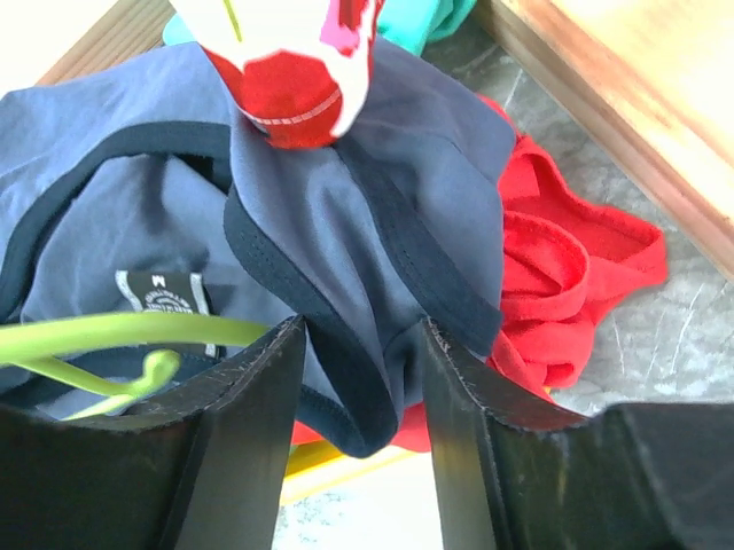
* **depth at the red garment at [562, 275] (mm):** 201
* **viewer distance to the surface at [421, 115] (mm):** 161
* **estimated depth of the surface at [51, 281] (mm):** 211
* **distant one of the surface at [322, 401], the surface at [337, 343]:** surface at [322, 401]
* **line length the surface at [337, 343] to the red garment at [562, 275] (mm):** 114
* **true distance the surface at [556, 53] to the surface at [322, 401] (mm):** 204
